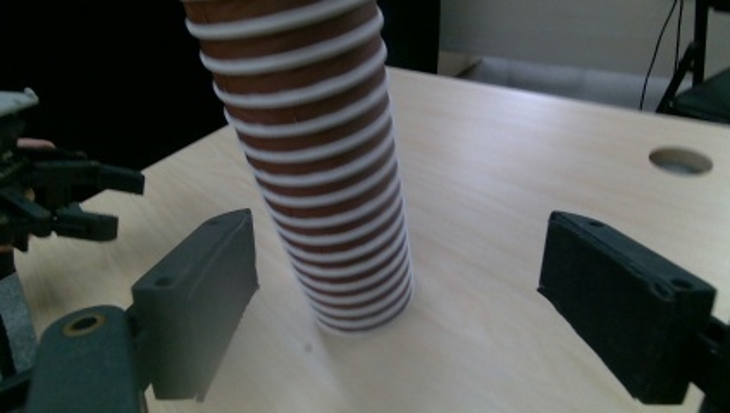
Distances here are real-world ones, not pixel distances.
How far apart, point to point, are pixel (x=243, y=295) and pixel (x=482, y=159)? roughly 37.0 cm
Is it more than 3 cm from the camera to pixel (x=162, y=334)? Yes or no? yes
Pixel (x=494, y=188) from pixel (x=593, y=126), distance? roughly 16.3 cm
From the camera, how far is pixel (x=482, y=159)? roughly 41.2 cm
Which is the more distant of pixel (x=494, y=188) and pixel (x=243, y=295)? pixel (x=494, y=188)
